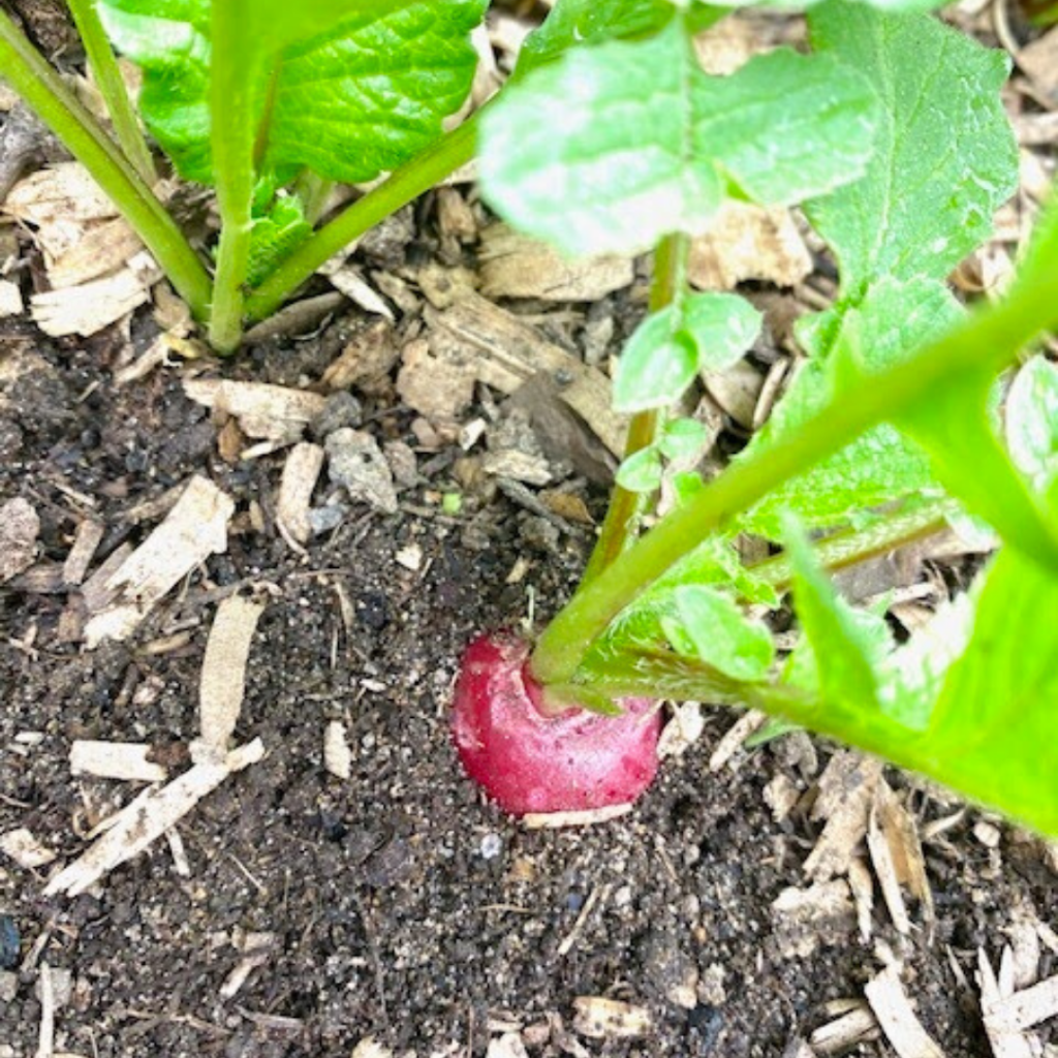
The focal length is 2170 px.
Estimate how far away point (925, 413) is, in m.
0.223
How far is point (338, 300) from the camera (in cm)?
34.2
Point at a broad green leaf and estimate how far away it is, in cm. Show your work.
Pixel: (666, 138)
Endpoints: (479, 164), (873, 114)
Span in the image = sqrt((873 - 479)^2 + (164 - 114)^2) = 397 px
True span ≈ 4.2 cm
Depth = focal length * true span / span in the image = 2170 * 4.2 / 397 = 23.0 cm
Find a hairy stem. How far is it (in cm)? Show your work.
Pixel: (641, 423)
Endpoints: (589, 581), (678, 235)
Span in the image = sqrt((678 - 589)^2 + (581 - 235)^2) = 357 px
True span ≈ 4.5 cm
Depth = focal length * true span / span in the image = 2170 * 4.5 / 357 = 27.4 cm
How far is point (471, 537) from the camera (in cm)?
32.9
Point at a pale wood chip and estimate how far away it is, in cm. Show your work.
Pixel: (148, 819)
Endpoints: (47, 895), (258, 739)
Span in the image = sqrt((258 - 47)^2 + (895 - 739)^2) = 262 px
True span ≈ 3.7 cm
Depth = focal length * true span / span in the image = 2170 * 3.7 / 262 = 30.6 cm
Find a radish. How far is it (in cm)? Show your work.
Pixel: (545, 738)
Endpoints: (456, 695), (647, 786)
Span in the image = sqrt((647 - 456)^2 + (786 - 695)^2) = 212 px
True span ≈ 3.0 cm
Depth = focal length * true span / span in the image = 2170 * 3.0 / 212 = 30.7 cm
